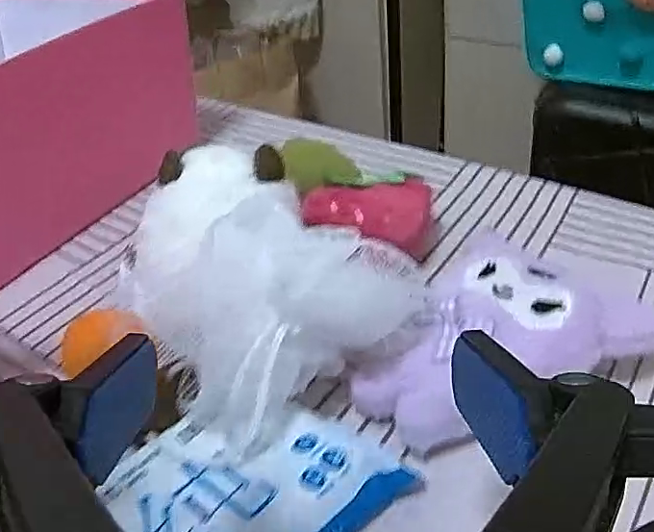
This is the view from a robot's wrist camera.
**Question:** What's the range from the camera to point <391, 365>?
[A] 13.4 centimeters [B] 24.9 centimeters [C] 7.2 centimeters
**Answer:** B

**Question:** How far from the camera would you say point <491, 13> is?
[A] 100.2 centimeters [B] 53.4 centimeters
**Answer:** A

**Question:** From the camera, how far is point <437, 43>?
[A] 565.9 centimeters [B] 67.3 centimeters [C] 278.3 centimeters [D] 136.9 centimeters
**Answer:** D

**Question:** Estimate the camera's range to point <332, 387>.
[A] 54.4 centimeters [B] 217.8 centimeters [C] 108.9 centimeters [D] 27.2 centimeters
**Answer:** D

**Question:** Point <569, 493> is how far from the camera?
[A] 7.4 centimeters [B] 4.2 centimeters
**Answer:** A

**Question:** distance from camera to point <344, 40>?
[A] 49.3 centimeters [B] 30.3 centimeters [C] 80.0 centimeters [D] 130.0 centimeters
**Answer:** D

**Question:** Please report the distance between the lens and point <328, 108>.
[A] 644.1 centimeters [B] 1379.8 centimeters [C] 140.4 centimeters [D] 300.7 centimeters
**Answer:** C

